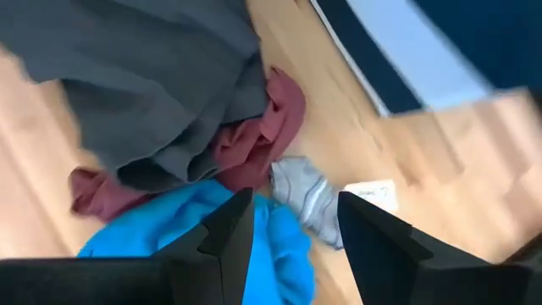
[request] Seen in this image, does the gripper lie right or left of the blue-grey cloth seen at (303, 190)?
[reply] left
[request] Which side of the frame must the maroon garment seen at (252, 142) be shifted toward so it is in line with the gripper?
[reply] right
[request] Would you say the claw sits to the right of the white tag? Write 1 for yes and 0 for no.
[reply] 0
